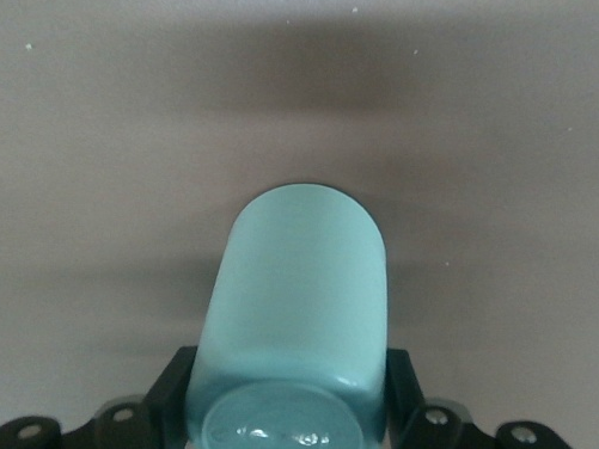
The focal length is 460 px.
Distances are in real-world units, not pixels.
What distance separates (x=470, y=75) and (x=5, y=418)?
284 mm

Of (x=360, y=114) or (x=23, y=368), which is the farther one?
(x=23, y=368)

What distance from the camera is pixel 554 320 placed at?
0.200m

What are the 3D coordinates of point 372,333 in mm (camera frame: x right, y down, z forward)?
(22, 32, 138)

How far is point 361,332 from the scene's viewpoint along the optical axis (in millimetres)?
134

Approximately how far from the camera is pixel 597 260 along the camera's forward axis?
0.185 meters

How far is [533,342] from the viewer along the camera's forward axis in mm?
207

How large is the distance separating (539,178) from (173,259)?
0.152 meters

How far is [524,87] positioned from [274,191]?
9.8 cm

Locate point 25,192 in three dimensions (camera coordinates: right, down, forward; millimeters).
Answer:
(-111, -13, 193)

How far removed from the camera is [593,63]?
0.150m

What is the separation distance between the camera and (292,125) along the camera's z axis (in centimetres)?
17.0

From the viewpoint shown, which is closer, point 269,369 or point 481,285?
point 269,369

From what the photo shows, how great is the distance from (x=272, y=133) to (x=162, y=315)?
102mm

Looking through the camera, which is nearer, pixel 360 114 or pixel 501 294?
pixel 360 114

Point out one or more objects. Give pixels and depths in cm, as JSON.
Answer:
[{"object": "cup", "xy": [293, 297], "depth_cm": 13.6}]

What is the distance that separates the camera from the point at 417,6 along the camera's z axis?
0.484 ft

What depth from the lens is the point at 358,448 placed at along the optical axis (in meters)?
0.128
